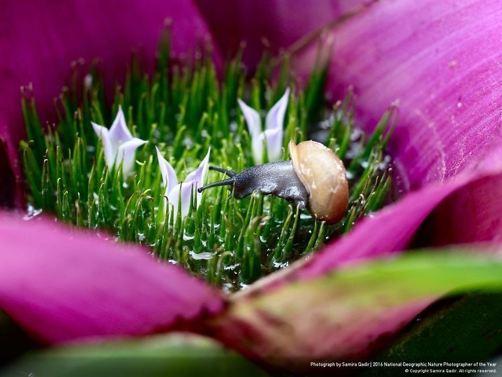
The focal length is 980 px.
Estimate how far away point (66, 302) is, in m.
0.109
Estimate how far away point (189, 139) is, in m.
0.171
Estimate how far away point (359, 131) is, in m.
0.169
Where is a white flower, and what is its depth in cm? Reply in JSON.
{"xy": [269, 131], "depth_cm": 16.0}
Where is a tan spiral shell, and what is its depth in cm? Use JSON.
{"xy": [321, 179], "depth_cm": 13.9}
